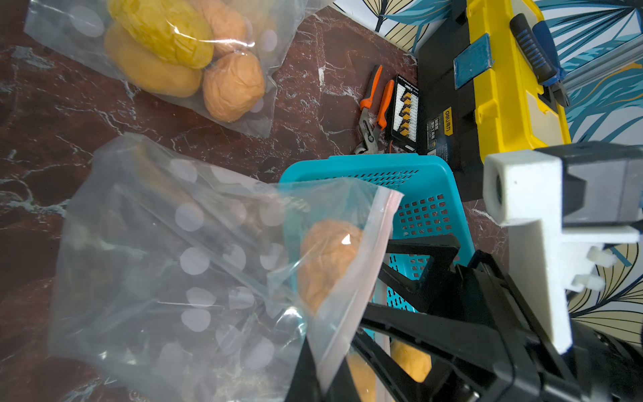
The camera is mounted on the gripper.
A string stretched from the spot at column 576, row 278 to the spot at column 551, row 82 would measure 15.1 inches.
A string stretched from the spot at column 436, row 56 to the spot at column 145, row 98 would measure 20.3 inches.
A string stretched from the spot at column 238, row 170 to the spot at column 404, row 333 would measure 10.2 inches.
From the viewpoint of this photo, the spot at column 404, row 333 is 4.5 inches away.
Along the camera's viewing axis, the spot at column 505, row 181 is 4.1 inches out.
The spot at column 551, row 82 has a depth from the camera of 13.4 inches.
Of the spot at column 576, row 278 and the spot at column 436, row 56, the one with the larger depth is the spot at column 436, row 56.
